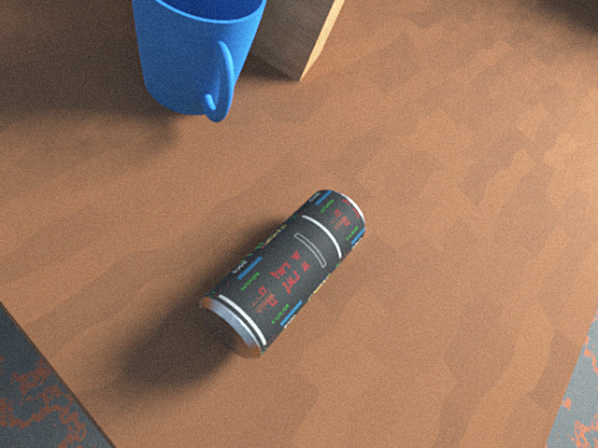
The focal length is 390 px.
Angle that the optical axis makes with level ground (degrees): 57°
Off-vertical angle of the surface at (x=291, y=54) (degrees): 0°
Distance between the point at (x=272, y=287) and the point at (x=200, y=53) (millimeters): 177 millimeters
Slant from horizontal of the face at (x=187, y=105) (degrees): 83°
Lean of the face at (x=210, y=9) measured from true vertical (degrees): 5°
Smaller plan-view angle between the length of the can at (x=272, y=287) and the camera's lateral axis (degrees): 50°
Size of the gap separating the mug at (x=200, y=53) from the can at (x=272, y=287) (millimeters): 92 millimeters
